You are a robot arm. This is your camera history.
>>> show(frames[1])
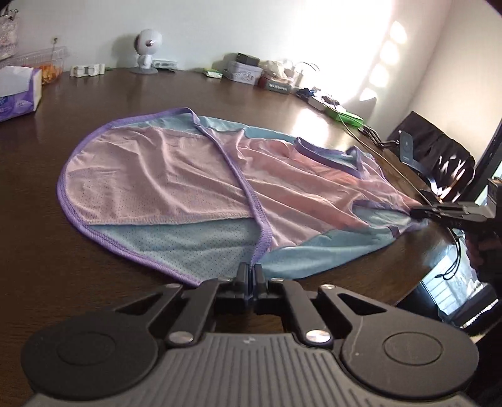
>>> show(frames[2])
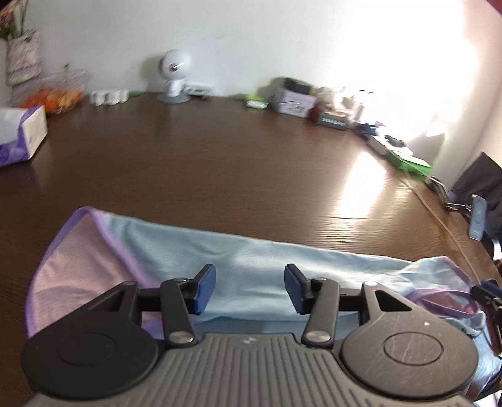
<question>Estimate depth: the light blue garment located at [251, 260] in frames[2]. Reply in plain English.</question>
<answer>The light blue garment located at [251, 260] in frames[2] has a depth from the camera of 207 mm.</answer>
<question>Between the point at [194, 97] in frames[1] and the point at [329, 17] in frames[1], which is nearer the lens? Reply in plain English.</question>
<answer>In the comparison between the point at [329, 17] in frames[1] and the point at [194, 97] in frames[1], the closer to the camera is the point at [194, 97] in frames[1].</answer>
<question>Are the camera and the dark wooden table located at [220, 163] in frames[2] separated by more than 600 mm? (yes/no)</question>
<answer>no</answer>
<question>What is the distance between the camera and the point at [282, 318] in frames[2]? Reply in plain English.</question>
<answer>The point at [282, 318] in frames[2] lies at roughly 173 mm from the camera.</answer>
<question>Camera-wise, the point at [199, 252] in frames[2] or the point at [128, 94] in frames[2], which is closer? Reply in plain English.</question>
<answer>Of the point at [199, 252] in frames[2] and the point at [128, 94] in frames[2], the one in front from the camera's view is the point at [199, 252] in frames[2].</answer>
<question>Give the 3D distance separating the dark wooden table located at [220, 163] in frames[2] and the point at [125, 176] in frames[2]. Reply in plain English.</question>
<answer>The actual distance between the dark wooden table located at [220, 163] in frames[2] and the point at [125, 176] in frames[2] is close to 135 mm.</answer>
